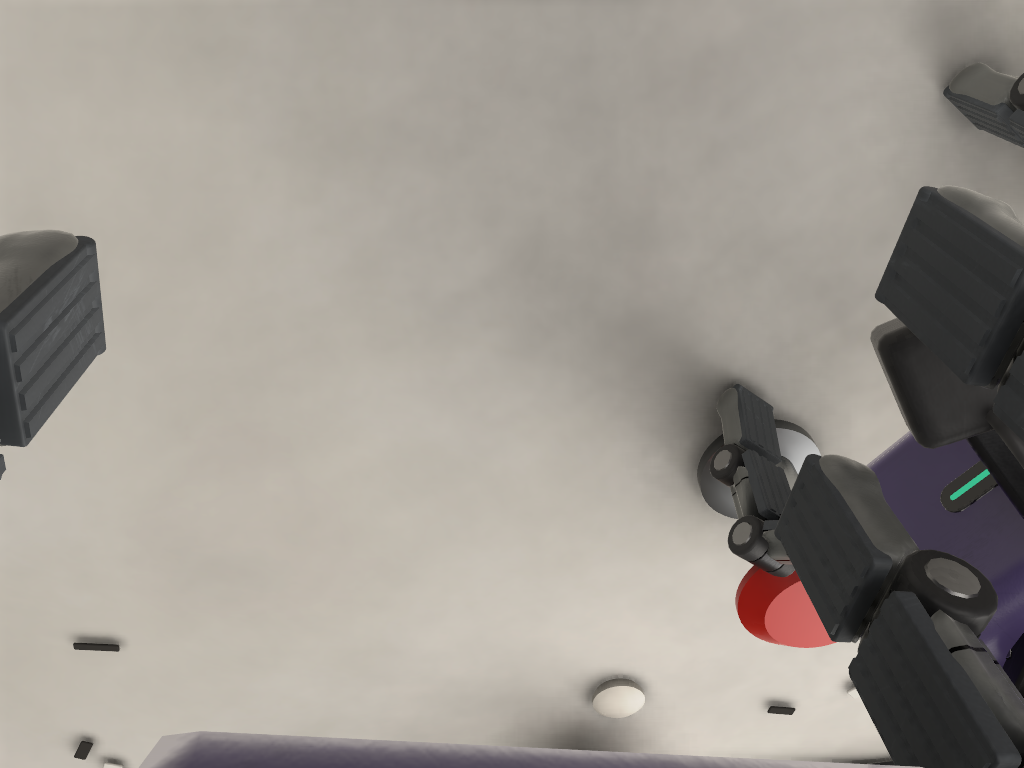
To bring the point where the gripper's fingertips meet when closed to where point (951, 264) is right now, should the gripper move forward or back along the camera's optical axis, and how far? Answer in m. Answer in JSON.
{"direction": "back", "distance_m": 0.021}

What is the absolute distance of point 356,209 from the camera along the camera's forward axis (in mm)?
288

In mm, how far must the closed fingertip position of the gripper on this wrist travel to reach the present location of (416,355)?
179

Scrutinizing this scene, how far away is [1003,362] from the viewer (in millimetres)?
120

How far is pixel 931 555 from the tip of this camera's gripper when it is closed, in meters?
0.083

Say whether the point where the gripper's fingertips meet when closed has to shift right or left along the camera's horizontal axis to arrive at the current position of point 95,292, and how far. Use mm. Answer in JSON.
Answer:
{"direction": "left", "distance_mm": 62}

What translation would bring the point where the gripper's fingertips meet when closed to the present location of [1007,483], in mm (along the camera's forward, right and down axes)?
(24, 104, 28)

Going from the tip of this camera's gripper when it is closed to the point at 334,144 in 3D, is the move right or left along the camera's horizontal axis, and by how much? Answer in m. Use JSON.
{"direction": "left", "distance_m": 0.054}

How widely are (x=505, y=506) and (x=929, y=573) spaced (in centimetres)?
24.7

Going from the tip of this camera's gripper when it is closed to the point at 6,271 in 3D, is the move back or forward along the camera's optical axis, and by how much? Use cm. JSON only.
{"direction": "back", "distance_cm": 3.0}

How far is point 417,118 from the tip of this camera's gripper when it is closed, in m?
0.149

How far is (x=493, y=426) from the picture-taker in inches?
13.58

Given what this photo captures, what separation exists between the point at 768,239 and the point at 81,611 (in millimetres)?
347

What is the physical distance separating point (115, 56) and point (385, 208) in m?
0.092

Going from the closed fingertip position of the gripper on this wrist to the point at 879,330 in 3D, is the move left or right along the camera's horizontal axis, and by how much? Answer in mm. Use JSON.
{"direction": "right", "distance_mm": 78}

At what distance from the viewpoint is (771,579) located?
29.5cm

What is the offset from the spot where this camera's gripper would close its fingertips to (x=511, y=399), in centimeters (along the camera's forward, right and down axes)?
(19.1, 0.3, 1.4)

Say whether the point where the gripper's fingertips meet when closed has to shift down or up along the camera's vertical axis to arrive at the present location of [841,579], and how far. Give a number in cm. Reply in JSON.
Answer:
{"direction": "down", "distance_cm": 4.2}

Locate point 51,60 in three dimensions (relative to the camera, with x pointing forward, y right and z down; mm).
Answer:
(255, -139, -98)

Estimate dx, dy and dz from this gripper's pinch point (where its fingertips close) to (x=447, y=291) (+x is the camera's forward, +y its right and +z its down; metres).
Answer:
(0.161, -0.020, -0.026)
